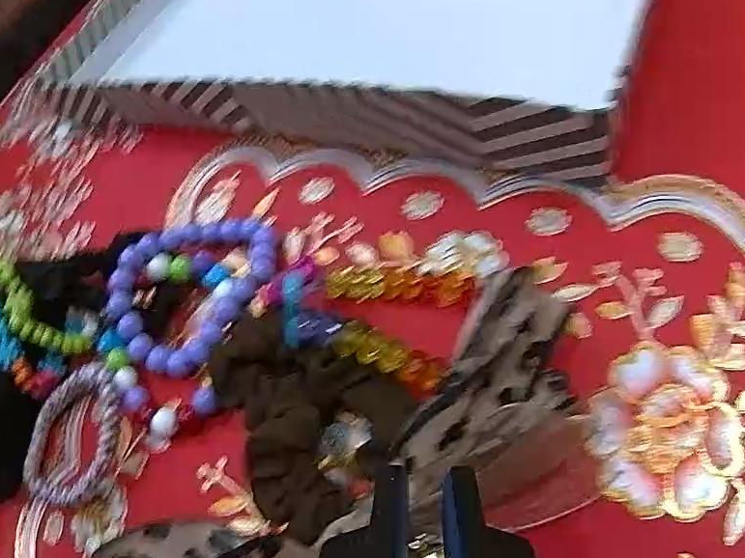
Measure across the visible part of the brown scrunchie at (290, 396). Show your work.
Actual span ≈ 4.5 cm
Opposite edges: (250, 485), (330, 350)
Span in the image = √((330 - 250)² + (485 - 350)²) = 157 px
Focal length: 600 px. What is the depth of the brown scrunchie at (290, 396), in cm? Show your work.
Distance from the camera = focal length × actual span / span in the image = 600 × 4.5 / 157 = 17.2 cm
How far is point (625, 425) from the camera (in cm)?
15.8
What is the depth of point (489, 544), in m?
0.095
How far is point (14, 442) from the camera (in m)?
0.203
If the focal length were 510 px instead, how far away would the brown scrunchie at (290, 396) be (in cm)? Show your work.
Distance from the camera = focal length × actual span / span in the image = 510 × 4.5 / 157 = 14.6 cm
